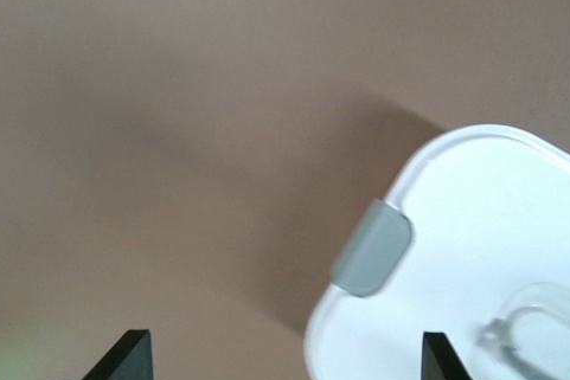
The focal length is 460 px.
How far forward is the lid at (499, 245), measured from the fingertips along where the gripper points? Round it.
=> That'd be 14 centimeters.
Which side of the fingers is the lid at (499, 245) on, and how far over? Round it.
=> Roughly 13 centimeters to the right.
